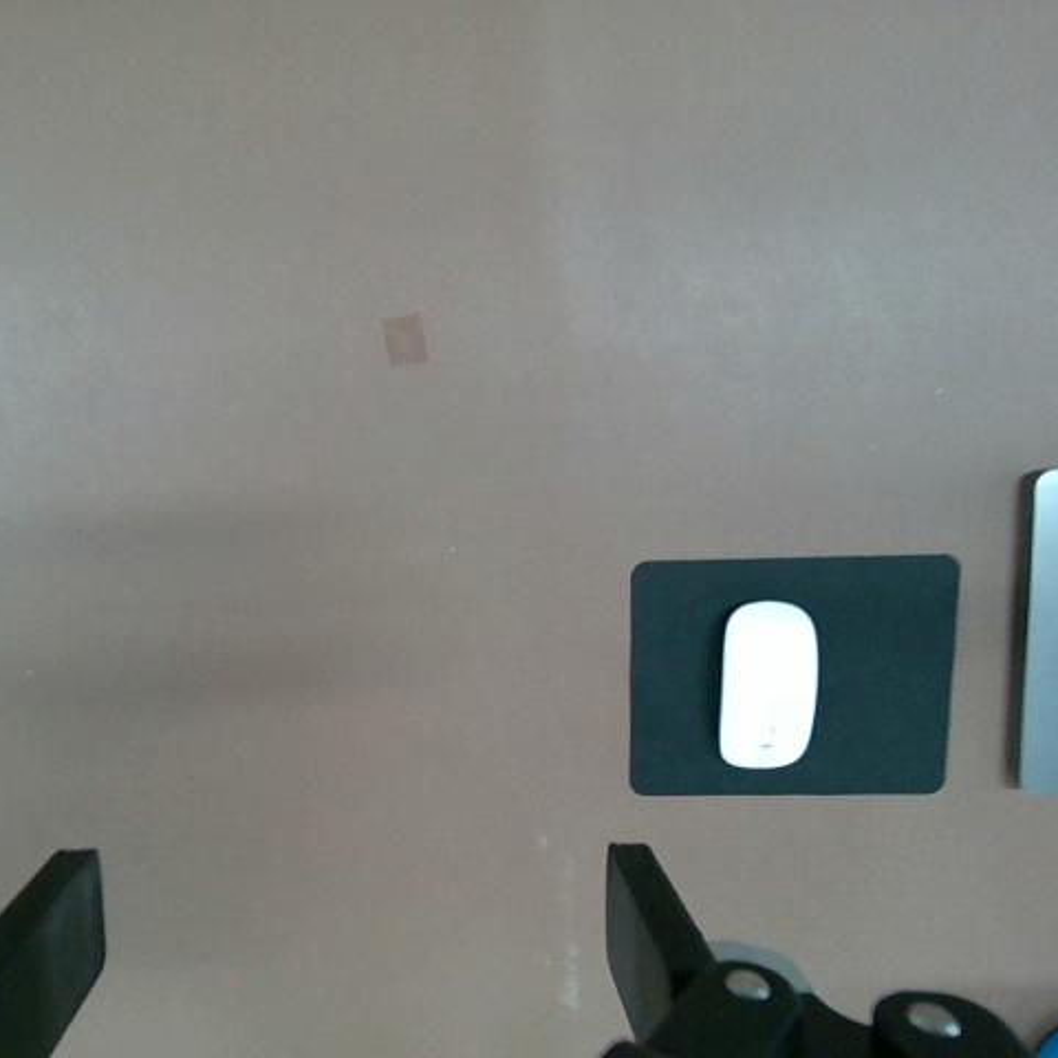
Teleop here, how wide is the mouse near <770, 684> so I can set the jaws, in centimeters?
about 6.0 cm
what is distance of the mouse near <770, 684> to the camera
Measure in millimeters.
about 548 mm
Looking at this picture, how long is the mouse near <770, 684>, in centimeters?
about 11.2 cm
